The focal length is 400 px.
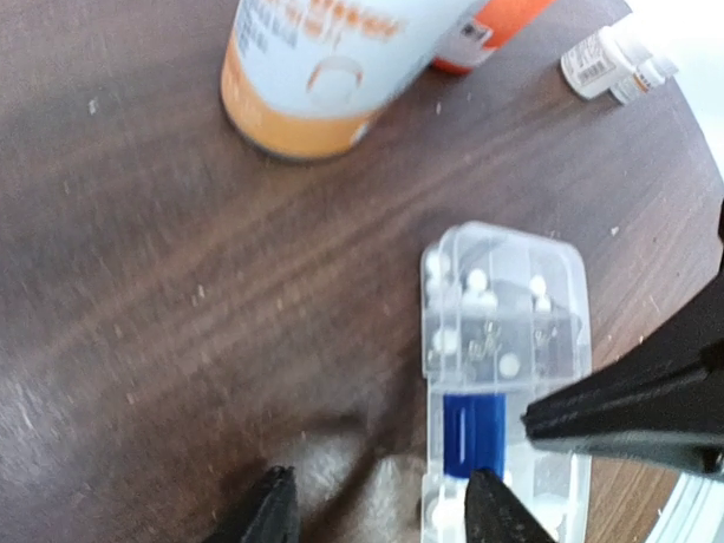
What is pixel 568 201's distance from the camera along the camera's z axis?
178 mm

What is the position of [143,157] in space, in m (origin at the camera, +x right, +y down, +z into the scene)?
(-0.066, -0.034, 0.104)

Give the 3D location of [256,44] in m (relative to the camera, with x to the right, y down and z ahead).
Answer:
(-0.025, -0.053, 0.080)

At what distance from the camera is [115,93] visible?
0.339 feet

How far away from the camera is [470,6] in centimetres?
6.6

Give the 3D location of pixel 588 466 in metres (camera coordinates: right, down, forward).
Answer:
(0.091, 0.078, 0.128)

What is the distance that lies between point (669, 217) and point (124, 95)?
1.097 ft

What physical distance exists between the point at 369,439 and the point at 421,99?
0.426ft

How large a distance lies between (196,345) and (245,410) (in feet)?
0.073

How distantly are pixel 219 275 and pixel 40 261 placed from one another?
0.054m

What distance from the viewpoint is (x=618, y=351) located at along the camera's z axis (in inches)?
6.80

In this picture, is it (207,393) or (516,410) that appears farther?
(516,410)

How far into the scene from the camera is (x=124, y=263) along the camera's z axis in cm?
9.7

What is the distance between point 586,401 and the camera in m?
0.090

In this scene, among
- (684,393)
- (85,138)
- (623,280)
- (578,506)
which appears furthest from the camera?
(623,280)

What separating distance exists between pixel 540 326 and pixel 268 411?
101 millimetres

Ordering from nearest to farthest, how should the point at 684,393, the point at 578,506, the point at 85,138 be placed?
the point at 684,393, the point at 85,138, the point at 578,506

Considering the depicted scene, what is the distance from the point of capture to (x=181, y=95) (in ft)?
0.369

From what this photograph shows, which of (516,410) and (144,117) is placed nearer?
(144,117)

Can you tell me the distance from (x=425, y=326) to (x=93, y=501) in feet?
0.377

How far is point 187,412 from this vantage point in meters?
0.095

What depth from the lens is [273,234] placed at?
0.116 m

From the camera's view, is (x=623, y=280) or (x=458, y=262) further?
(x=623, y=280)
